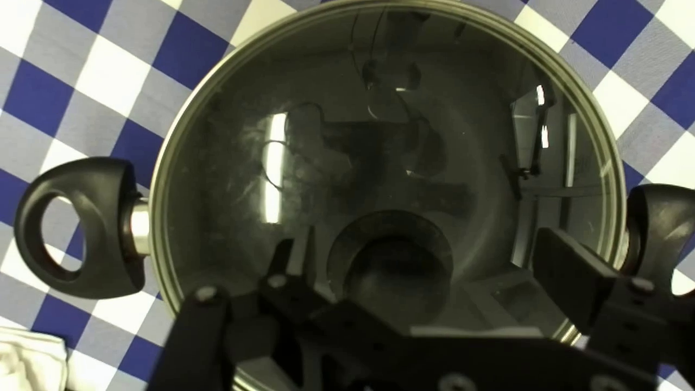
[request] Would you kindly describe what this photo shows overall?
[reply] A round pot with a dark, see-through lid is seen from above, with a handle on each side and a round knob on the lid. It sits on a checked cloth, and dark gripper parts reach in from the bottom of the view. Light and other shapes are reflected in the lid, and a pale piece of cloth shows at the lower left.
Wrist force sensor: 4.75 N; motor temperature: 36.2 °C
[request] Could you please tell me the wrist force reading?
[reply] It is 4.75 N.
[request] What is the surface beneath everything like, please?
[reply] It is a cloth with a blue and white checked pattern.
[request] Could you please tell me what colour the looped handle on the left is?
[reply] The looped handle on the left is black.
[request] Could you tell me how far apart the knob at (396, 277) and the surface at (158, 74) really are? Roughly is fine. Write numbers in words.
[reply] Twenty-four centimetres.
